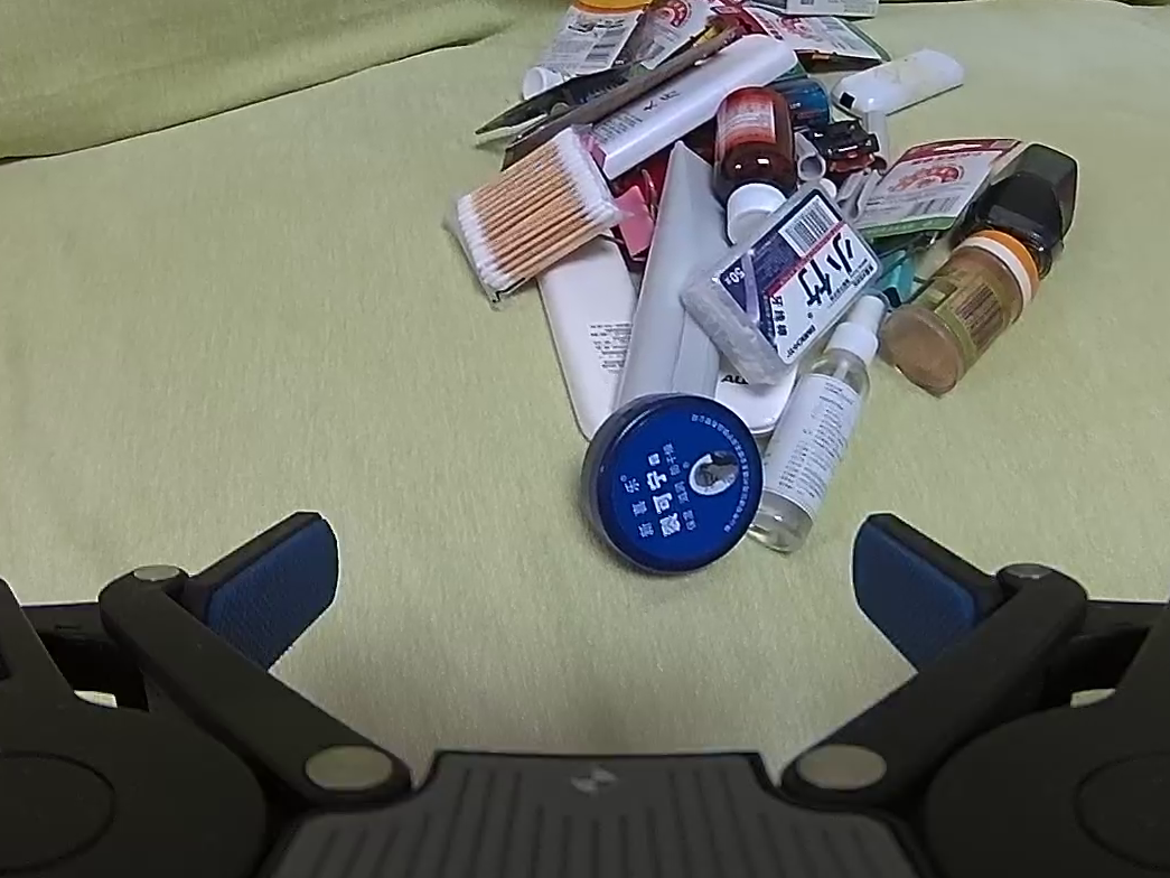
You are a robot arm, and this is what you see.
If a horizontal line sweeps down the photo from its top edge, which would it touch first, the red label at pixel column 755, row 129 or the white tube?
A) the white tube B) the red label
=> B
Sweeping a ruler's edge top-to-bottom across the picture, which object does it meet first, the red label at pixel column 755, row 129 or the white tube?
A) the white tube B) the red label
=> B
